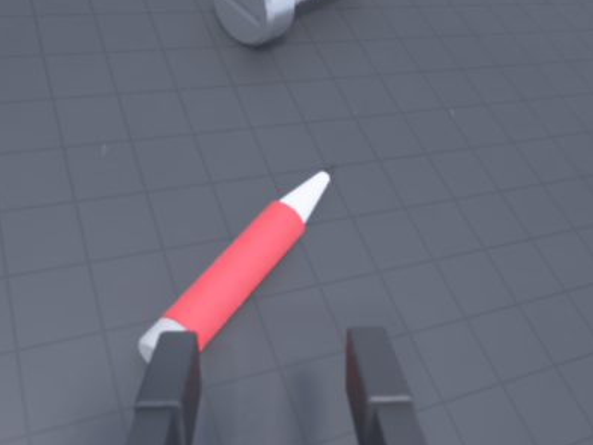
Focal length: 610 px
Input: How far does the camera sit from the marker at (239, 267)? Tell me briefly.
Output: The depth is 19.5 cm.
Input: For this image, determine the depth of pixel (521, 346). Tell me briefly.
Output: Roughly 22.9 cm.
Input: From the camera's point of view, is pixel (202, 163) or pixel (242, 368) farther away? Tell me briefly.
Output: That's pixel (202, 163).
Input: Depth of pixel (62, 398) from the viewer? Tell me briefly.
Output: Maybe 17.2 cm.
Input: Let me know the depth of pixel (276, 41). Tell me briefly.
Output: Roughly 29.1 cm.
Input: Let me know the depth of pixel (346, 139). Tell me briefly.
Output: The depth is 26.6 cm.
Input: Please report the distance between the lens and pixel (125, 426). Tell me briefly.
Output: Pixel (125, 426) sits about 17.3 cm away.
